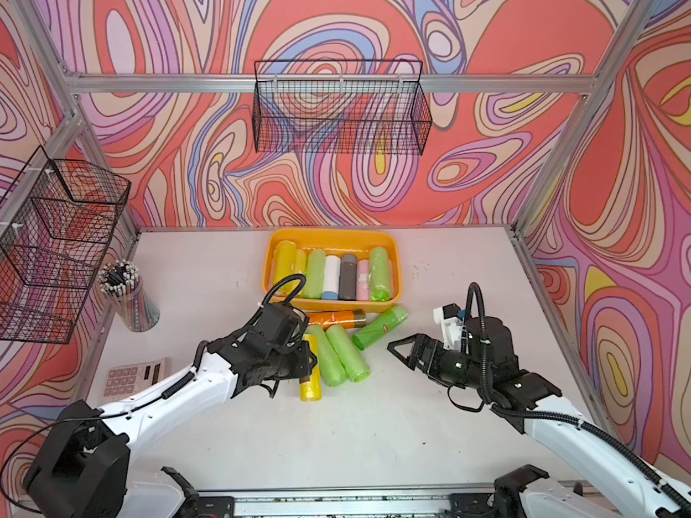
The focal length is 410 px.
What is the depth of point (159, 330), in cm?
100.6
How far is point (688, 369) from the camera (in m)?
0.706
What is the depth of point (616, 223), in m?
0.873
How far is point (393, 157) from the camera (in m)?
1.092
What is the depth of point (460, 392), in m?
0.711
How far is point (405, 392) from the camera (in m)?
0.902
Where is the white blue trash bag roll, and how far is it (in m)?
(331, 288), 1.043 m
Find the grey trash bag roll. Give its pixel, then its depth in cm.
(348, 265), 108.7 cm
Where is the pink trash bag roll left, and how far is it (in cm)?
(362, 266), 107.9 cm
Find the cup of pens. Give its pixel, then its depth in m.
(122, 285), 0.872 m
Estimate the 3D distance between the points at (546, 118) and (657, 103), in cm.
24.3
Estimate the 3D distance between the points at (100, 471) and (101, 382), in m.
0.566
